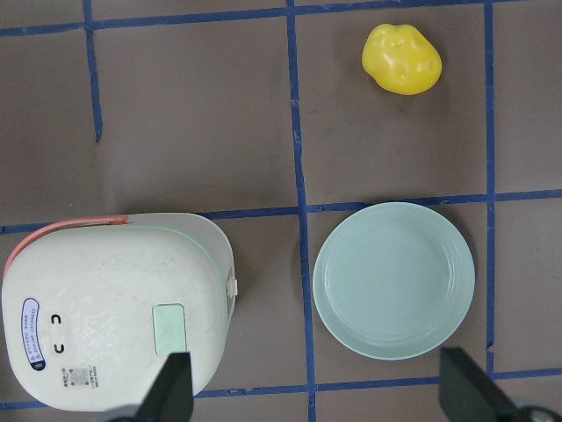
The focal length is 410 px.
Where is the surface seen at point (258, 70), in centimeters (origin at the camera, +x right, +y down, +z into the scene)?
(-3.4, -16.8, 49.5)

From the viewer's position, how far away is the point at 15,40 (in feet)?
1.605

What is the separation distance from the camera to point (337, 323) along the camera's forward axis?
20.30 inches

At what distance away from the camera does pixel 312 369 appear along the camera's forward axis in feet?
1.771

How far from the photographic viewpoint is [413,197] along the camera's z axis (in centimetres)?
51.4

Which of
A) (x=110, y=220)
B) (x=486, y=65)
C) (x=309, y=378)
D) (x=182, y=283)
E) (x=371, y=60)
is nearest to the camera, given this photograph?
(x=182, y=283)

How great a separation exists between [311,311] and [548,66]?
42.4cm

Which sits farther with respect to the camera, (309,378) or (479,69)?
(309,378)

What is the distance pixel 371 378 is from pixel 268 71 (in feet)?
1.376

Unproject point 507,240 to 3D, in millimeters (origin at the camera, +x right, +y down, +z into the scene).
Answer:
(284, 41, 520)

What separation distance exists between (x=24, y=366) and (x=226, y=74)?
366 mm

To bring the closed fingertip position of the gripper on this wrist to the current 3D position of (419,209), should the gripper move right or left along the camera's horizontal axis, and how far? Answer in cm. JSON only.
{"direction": "right", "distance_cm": 15.1}

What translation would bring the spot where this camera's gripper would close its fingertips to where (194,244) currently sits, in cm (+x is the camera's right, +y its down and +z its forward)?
(-9.2, -2.8, 19.8)

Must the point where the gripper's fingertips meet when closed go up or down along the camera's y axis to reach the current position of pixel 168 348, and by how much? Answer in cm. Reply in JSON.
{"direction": "down", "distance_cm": 5.9}

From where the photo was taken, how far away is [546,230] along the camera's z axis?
0.518 metres

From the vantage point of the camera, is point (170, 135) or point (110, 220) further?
point (170, 135)

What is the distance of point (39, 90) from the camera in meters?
0.496

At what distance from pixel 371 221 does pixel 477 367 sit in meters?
0.378

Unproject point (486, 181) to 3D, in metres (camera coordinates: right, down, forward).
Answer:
(0.252, -0.034, 0.511)

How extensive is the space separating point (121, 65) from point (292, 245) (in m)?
0.306

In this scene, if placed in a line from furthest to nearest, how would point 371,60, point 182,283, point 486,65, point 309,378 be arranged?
point 309,378 > point 486,65 > point 371,60 > point 182,283

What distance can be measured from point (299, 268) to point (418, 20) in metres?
0.337

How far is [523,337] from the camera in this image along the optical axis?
53.5 cm

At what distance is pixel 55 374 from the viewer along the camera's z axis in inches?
13.53

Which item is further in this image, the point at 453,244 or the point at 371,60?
the point at 453,244

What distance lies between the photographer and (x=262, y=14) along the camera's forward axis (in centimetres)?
48.8

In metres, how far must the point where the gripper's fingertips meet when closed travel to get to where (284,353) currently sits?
0.400
